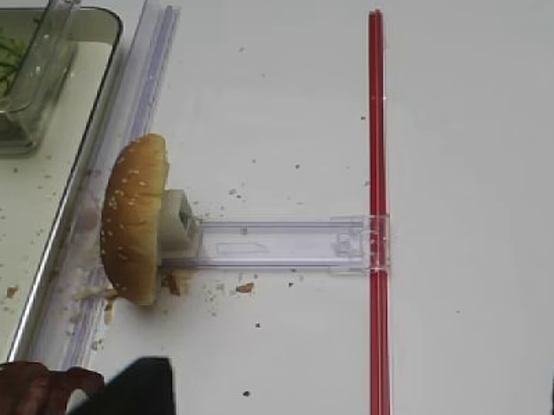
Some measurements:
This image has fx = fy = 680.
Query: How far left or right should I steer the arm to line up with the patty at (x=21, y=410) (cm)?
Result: 14.3 to the left
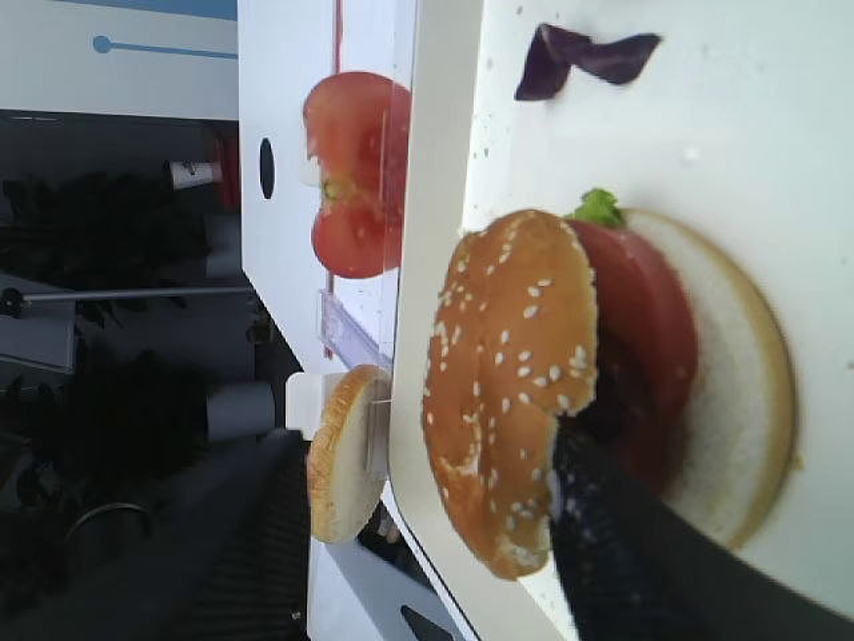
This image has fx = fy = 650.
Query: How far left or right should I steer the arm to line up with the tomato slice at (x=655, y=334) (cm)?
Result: 5.4 to the right
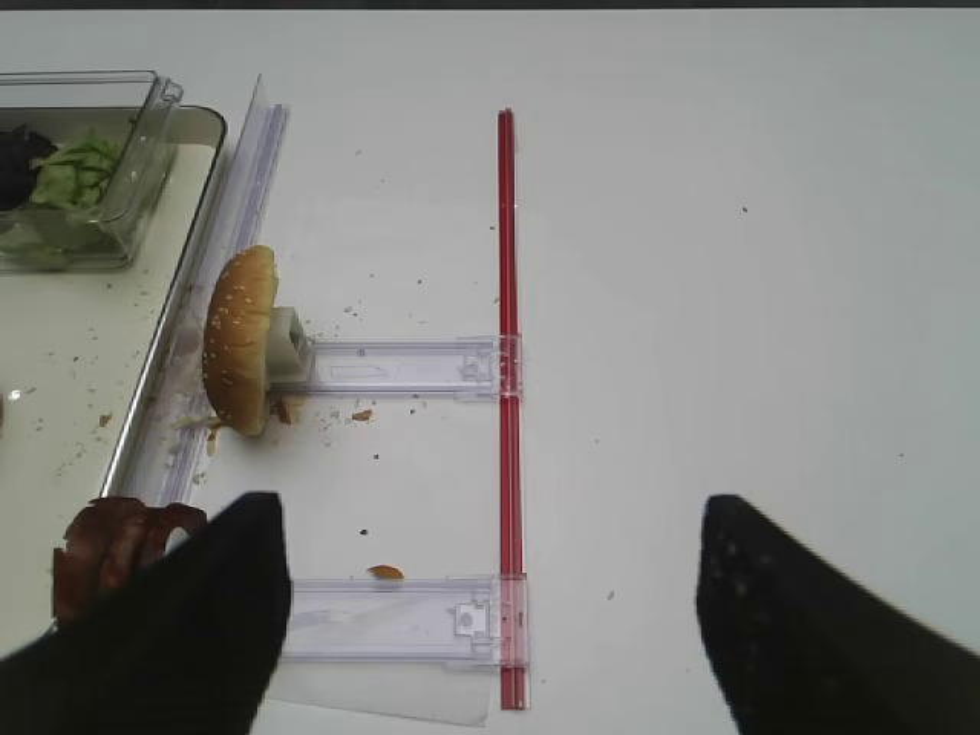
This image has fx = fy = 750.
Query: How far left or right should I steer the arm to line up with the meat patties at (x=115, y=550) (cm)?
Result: 14.3 to the left
